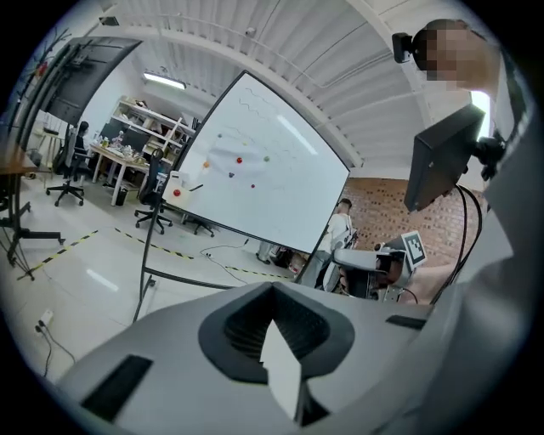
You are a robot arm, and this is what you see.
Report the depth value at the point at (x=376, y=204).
1.984 meters
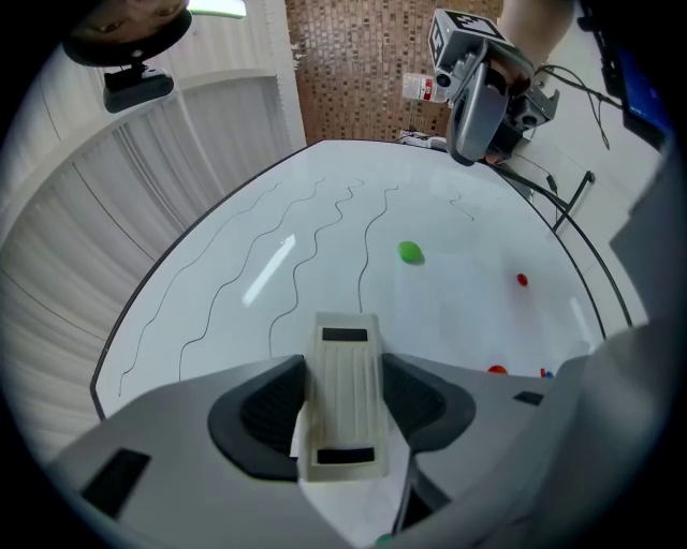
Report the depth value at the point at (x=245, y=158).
1.473 meters
